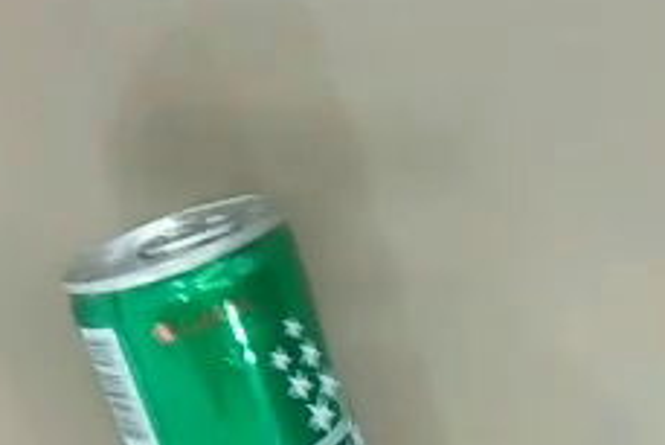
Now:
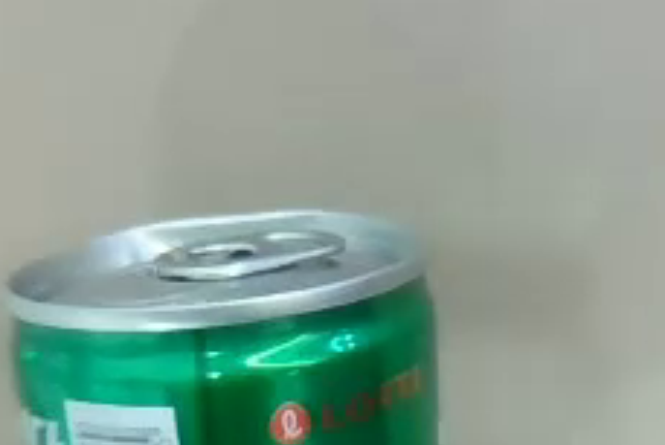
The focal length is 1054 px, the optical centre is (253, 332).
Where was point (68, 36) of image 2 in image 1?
[103, 52]
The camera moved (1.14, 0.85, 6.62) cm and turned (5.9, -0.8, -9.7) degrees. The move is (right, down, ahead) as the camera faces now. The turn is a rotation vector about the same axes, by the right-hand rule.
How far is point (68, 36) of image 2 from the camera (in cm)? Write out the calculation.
Same point in image 1: (103, 52)
Lens distortion: too large to triangulate
Depth by eye ≈ 19.2 cm
